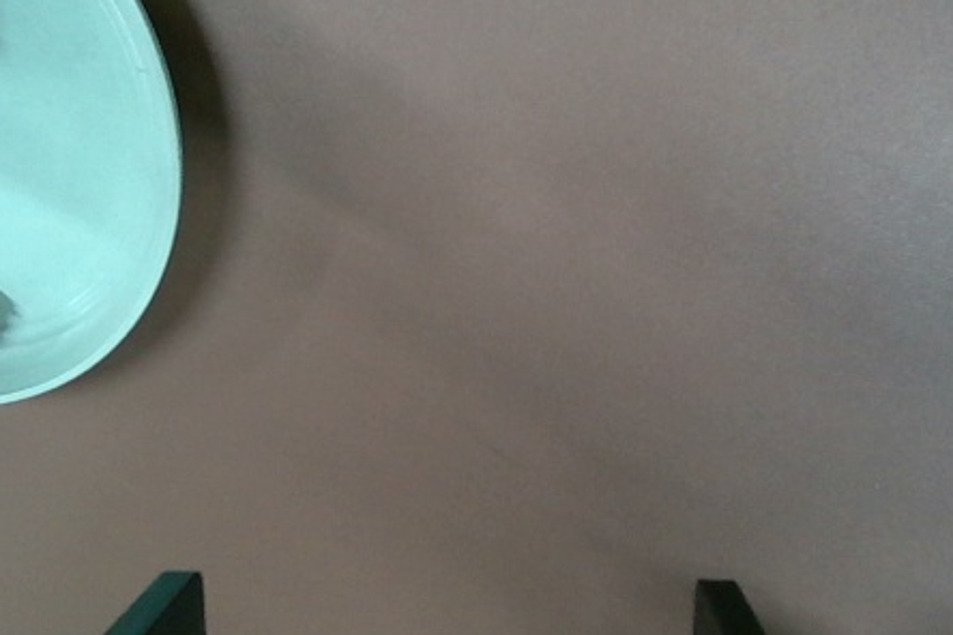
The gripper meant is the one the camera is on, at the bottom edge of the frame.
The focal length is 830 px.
[INFO] L/R of the mint-green plate at pixel column 67, row 108 w.r.t. gripper: left
[INFO] end effector to the mint-green plate at pixel column 67, row 108 axial: 119 millimetres
[INFO] Up/down to aim the jaws at the mint-green plate at pixel column 67, row 108 (camera frame): up
